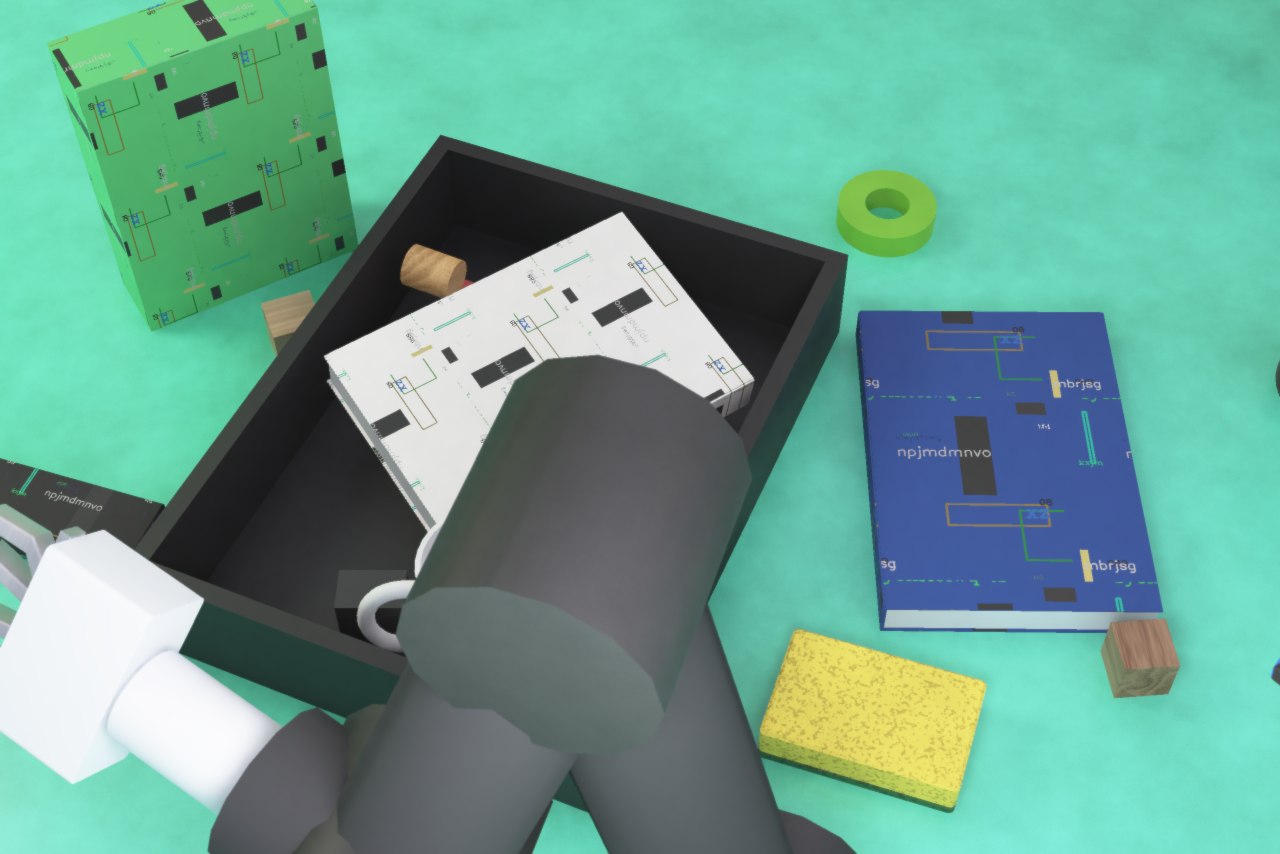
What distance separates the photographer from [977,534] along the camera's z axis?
3.667ft

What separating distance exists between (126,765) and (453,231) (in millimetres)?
458

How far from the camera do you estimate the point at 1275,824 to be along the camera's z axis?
102.0cm

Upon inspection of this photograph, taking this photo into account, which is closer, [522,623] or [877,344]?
[522,623]

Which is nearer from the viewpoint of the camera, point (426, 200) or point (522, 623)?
point (522, 623)

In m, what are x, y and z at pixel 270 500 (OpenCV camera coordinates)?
(-0.235, 0.047, 1.162)

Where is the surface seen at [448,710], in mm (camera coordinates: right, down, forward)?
(-69, 103, 662)

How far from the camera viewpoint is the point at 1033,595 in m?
1.089

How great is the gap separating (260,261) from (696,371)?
1.080ft

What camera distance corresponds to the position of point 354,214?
1331 mm

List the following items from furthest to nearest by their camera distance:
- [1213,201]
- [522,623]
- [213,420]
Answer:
[1213,201] > [213,420] > [522,623]

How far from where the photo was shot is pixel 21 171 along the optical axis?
53.57 inches

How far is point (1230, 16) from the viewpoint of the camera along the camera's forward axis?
1.472m

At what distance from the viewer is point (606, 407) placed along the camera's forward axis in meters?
0.637

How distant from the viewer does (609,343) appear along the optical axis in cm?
115.7

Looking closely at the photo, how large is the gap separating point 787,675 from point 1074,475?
0.786 feet

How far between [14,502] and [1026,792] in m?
0.628

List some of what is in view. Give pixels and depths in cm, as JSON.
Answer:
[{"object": "sponge", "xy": [872, 720], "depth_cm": 103.0}, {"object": "book", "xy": [1000, 474], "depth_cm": 114.7}]
